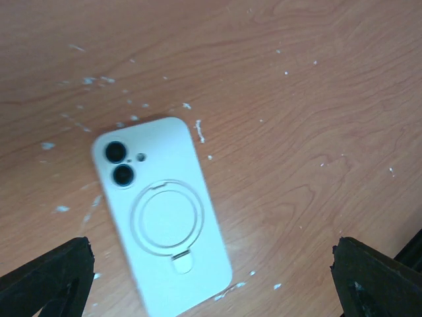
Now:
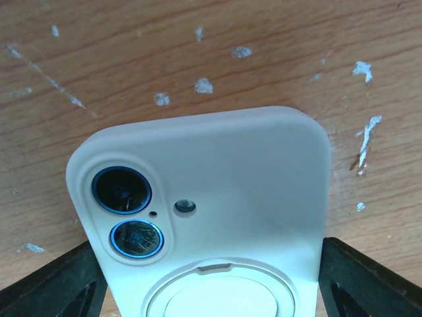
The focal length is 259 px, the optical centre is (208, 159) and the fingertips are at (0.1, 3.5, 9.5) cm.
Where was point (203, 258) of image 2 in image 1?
[153, 181]
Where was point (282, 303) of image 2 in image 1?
[195, 204]
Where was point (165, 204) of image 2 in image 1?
[133, 155]
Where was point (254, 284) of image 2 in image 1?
[179, 194]
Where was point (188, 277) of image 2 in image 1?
[148, 193]
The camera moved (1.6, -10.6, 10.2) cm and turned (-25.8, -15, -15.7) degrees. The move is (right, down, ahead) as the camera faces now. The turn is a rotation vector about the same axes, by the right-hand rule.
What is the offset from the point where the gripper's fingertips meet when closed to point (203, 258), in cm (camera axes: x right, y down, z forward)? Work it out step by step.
Same point in image 1: (153, 181)
Lens distortion: small
Corrected for the turn = (153, 181) rotated by (25.8, 15, 15.7) degrees = (233, 54)
Disparity in y = 54 - 258 = -204 px
Pixels from centre = 54 - 159 = -105 px
Depth = (focal length × move down - pixels from centre × move ahead) / disparity = (259 × (-10.6) - (-105) × 10.2) / (-204) = (-2745.4 - (-1071)) / (-204) = -1674.4 / (-204) = 8.2 cm
Right of the camera = (x - centre x) × depth / focal length = (203 - 208) × 8.2 / 259 = -0.2 cm
Down from the camera = (y - centre y) × depth / focal length = (258 - 159) × 8.2 / 259 = 3.1 cm
From the fingertips = (right, down, depth) - fingertips = (-0.2, 3.1, 8.2) - (0.1, 3.5, 9.5) = (-0.3, -0.4, -1.3) cm
If I closed now, would that point be between the fingertips? yes
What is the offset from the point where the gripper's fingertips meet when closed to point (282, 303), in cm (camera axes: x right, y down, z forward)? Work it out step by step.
Same point in image 1: (195, 204)
Lens distortion: small
Corrected for the turn = (195, 204) rotated by (25.8, 15, 15.7) degrees = (269, 90)
Disparity in y = 90 - 303 = -213 px
Pixels from centre = 90 - 159 = -69 px
Depth = (focal length × move down - pixels from centre × move ahead) / disparity = (259 × (-10.6) - (-69) × 10.2) / (-213) = (-2745.4 - (-703.8)) / (-213) = -2041.6 / (-213) = 9.6 cm
Right of the camera = (x - centre x) × depth / focal length = (282 - 208) × 9.6 / 259 = 2.7 cm
Down from the camera = (y - centre y) × depth / focal length = (303 - 159) × 9.6 / 259 = 5.3 cm
From the fingertips = (right, down, depth) - fingertips = (2.7, 5.3, 9.6) - (0.1, 3.5, 9.5) = (2.6, 1.8, 0.1) cm
If I closed now, would that point be between the fingertips? no
